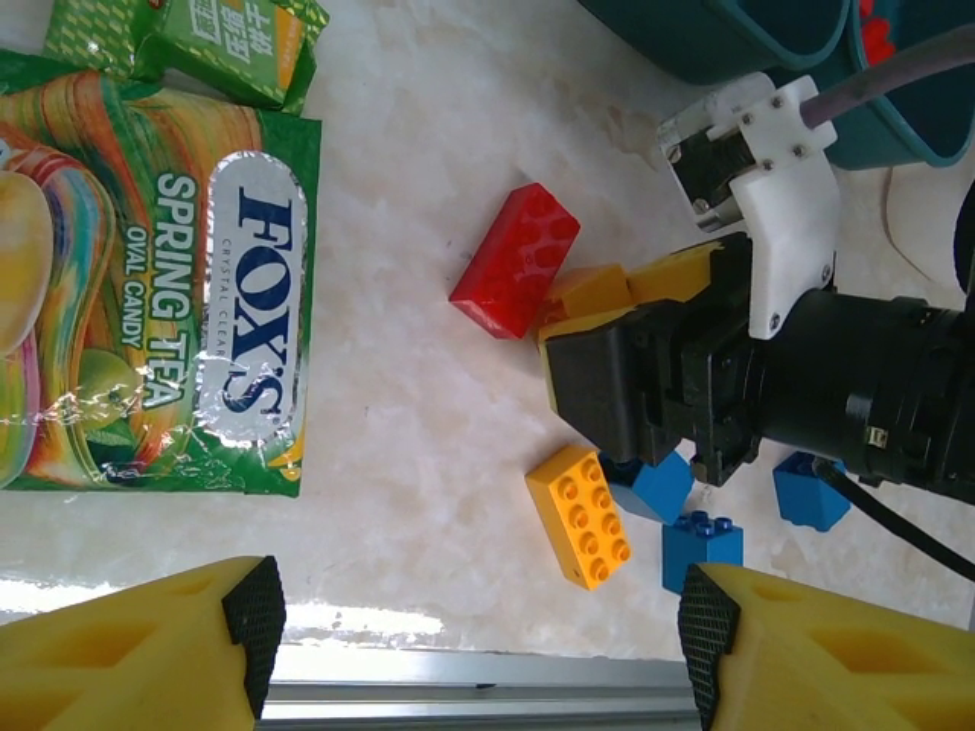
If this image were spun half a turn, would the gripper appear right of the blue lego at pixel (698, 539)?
yes
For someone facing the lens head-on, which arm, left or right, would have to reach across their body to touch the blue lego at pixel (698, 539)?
right
